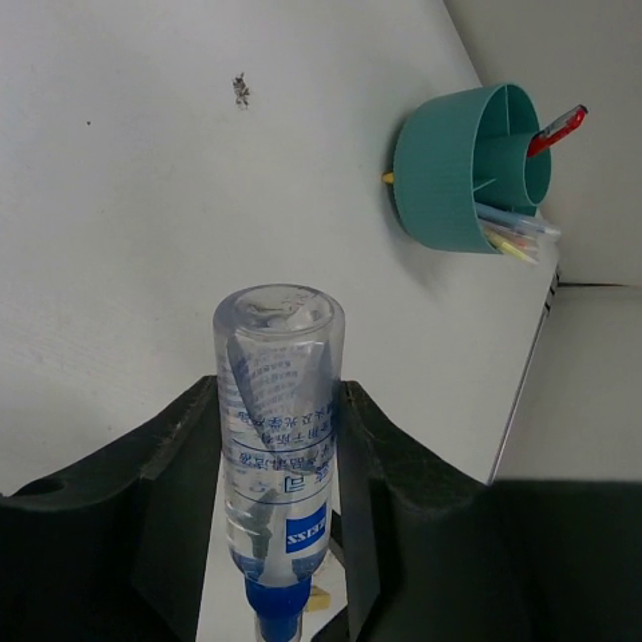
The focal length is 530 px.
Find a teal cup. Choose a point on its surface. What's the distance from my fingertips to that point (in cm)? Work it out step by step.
Where the fingertips would meet: at (277, 388), depth ≈ 14.9 cm
Teal cup: at (460, 150), depth ≈ 41.9 cm
Forward = object depth - fingertip depth = 41.9 - 14.9 = 27.0 cm
Right of the fingertips ≈ 13.8 cm
Down from the fingertips ≈ -16.1 cm
Total distance = √(forward² + right² + down²) = √(27.0² + 13.8² + (-16.1)²) = 34.3 cm
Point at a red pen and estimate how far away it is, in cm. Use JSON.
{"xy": [567, 123], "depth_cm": 40.2}
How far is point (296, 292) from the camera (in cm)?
14.3
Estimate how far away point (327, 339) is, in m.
0.130
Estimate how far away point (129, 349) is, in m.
0.326
